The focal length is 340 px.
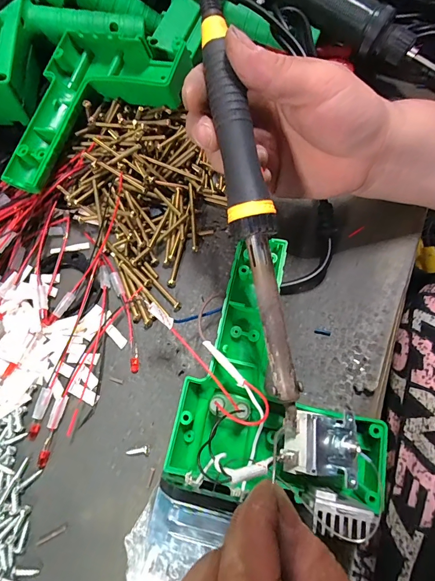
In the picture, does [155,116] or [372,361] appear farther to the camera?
[155,116]

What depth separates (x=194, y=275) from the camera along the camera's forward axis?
0.257 m

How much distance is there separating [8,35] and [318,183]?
27.9 centimetres

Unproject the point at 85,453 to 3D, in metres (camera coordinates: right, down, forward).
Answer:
(-0.081, 0.099, 0.218)

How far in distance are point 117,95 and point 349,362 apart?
0.275 meters

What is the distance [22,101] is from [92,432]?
267 millimetres

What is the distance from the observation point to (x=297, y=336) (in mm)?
238

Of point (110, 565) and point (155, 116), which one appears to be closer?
point (110, 565)

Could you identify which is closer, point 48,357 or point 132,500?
point 132,500

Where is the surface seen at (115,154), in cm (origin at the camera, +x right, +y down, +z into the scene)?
(-8.0, -10.8, 25.9)

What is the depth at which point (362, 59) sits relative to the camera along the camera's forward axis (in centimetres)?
32.8

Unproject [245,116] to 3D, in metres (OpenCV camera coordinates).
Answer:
(0.015, -0.088, 0.162)

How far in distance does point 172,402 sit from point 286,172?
0.558 feet

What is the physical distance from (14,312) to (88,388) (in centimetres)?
7.7

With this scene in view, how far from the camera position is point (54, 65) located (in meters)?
0.279

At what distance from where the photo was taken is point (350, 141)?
0.595ft

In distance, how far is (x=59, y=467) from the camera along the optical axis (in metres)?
0.216

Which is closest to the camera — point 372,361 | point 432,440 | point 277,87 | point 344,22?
point 277,87

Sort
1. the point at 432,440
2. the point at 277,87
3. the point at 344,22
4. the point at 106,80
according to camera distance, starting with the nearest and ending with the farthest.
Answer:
the point at 277,87, the point at 432,440, the point at 106,80, the point at 344,22

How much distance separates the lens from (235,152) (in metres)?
0.161

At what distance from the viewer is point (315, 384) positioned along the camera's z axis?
8.97 inches

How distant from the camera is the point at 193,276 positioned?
0.256m

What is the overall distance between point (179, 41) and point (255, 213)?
0.187 m
